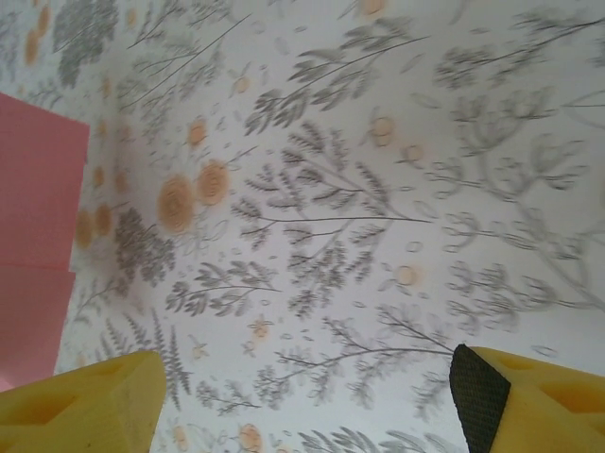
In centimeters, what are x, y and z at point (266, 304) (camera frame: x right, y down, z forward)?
(-2.3, 4.6, 21.5)

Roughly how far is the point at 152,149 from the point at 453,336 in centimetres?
24.2

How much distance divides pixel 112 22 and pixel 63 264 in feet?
0.712

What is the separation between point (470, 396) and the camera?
8.5cm

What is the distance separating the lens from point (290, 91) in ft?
0.666

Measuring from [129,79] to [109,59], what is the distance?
0.040m

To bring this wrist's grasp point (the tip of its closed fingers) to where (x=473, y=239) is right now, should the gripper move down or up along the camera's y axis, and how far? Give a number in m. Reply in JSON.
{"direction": "up", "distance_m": 0.030}

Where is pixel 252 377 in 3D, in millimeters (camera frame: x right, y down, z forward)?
(-32, 92, 222)

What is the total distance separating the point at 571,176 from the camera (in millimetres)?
131

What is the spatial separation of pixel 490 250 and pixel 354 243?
0.061 m

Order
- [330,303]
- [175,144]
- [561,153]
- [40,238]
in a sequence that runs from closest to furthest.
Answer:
[561,153] → [330,303] → [40,238] → [175,144]

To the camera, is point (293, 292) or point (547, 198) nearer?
point (547, 198)

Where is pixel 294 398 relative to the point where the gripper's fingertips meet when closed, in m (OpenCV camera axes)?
(-0.007, 0.060, 0.111)

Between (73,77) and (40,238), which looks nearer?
(40,238)

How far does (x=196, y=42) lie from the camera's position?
9.79 inches

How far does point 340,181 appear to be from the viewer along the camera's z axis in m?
0.185

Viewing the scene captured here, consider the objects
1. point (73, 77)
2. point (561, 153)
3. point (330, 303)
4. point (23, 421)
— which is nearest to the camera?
point (23, 421)

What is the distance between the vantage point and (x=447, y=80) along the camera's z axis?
155mm

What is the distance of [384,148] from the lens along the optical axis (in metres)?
0.172

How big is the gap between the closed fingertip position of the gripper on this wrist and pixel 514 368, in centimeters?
4.6

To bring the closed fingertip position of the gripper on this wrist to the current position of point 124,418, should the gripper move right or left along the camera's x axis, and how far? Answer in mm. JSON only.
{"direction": "left", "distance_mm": 38}

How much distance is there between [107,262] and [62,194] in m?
0.122

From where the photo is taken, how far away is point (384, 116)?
0.563ft

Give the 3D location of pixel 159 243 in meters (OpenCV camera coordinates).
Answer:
(-0.109, 0.013, 0.276)

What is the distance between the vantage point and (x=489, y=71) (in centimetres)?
14.6

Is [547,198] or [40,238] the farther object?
[40,238]

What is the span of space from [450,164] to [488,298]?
57 millimetres
